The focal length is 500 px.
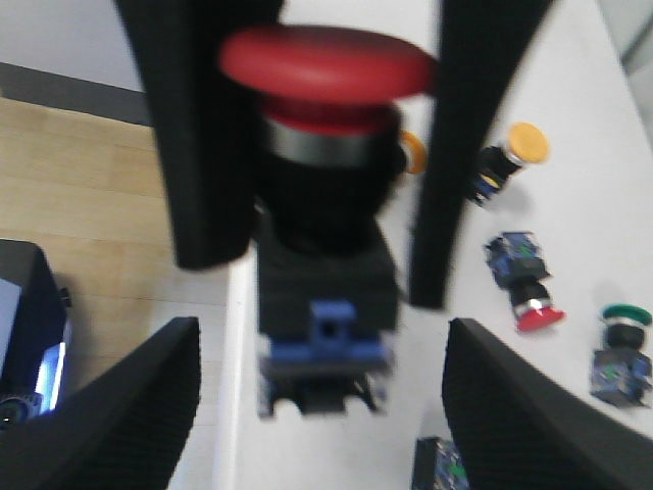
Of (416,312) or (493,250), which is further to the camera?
(493,250)

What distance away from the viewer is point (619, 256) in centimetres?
49.4

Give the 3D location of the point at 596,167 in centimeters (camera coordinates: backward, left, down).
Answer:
(-53.5, -28.8, -6.9)

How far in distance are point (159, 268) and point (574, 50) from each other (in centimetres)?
88.7

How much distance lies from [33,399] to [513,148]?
766mm

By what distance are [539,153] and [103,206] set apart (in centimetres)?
98.1

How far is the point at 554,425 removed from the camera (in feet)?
0.238

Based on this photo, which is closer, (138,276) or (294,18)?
(294,18)

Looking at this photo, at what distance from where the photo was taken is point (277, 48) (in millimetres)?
79

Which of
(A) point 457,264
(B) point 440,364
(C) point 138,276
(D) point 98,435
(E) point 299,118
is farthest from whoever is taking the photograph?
(C) point 138,276

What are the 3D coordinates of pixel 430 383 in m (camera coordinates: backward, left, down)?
(-0.373, -0.079, 0.111)

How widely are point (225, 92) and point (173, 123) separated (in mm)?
12

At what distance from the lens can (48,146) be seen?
1.158 metres

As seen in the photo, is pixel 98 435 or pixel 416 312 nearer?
pixel 98 435

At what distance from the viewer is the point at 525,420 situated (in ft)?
0.256

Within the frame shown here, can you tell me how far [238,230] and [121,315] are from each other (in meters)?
1.036

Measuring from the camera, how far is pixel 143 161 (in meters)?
1.216

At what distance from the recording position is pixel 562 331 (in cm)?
43.4

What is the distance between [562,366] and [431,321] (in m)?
0.123

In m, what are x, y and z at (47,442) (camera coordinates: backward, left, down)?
(-0.066, 0.036, 0.027)

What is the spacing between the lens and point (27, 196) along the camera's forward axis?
42.98 inches

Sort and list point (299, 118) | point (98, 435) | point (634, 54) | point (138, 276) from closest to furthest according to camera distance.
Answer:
point (98, 435)
point (299, 118)
point (634, 54)
point (138, 276)

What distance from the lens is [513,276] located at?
414mm
